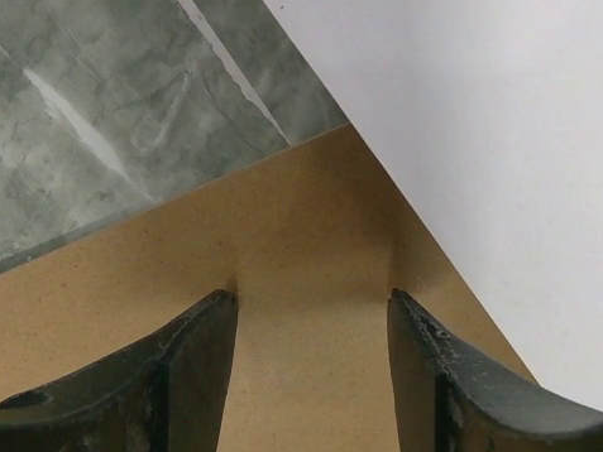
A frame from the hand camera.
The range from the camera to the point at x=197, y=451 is 4.3 inches.
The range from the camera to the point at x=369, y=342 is 6.4 inches.
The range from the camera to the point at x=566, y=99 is 5.4 inches.
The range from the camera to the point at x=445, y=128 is 5.5 inches.
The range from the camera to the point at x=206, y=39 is 5.2 inches.
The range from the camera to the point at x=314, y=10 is 5.1 inches.
